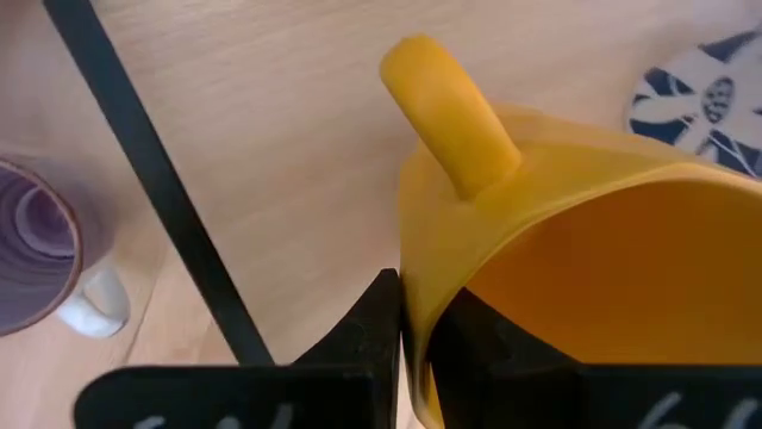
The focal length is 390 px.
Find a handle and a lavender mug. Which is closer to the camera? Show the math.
Handle: at (437, 95), depth ≈ 7.8 cm
Lavender mug: at (56, 231), depth ≈ 25.9 cm
Compare the depths: 7.8 < 25.9
Answer: handle
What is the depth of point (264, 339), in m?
0.17
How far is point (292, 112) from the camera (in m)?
0.16
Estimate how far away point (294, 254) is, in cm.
17.2
